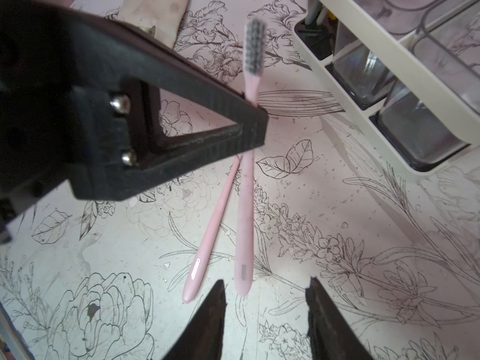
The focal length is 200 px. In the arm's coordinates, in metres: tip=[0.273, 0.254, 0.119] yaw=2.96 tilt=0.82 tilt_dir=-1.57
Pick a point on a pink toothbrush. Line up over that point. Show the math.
Pink toothbrush: at (204, 251)
Spot straight below the gripper: (288, 272)
Gap right in the image ≈ -0.086 m
Gap up in the image ≈ 0.017 m
Image right, in the arm's axes = (cos(yaw), sin(yaw)) = (cos(2.96), sin(2.96)) = (-0.984, 0.181)
Image up, in the arm's axes = (-sin(yaw), cos(yaw)) = (-0.181, -0.984)
Move = gap right × image right + gap up × image up = -0.086 × (-0.984, 0.181) + 0.017 × (-0.181, -0.984) = (0.082, -0.032) m
New position = tip + move = (0.273, 0.254) + (0.082, -0.032) = (0.355, 0.222) m
Length of the move = √(0.082² + (-0.032)²) = 0.088 m
Already lined up (within 0.02 m)? 0.088 ≥ 0.02, so no
